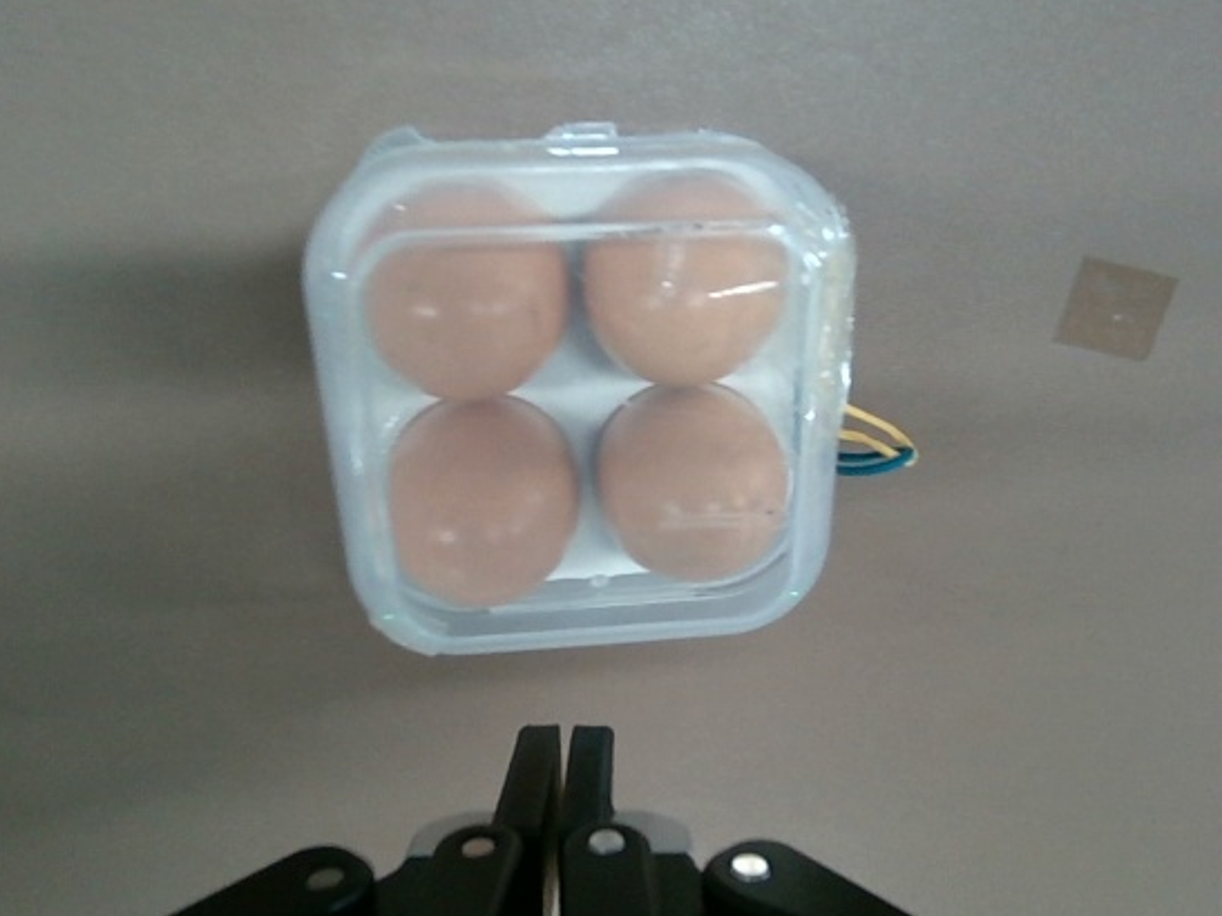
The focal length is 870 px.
### After turning the picture upside down, would the small smooth orange-brown oval egg at pixel [691, 456] end up nearer the top edge than the top egg at pixel [682, 300]?
yes

### Trimming the image from the bottom edge upward, which of the small smooth orange-brown oval egg at pixel [691, 456] or the top egg at pixel [682, 300] stays visible longer?
the top egg

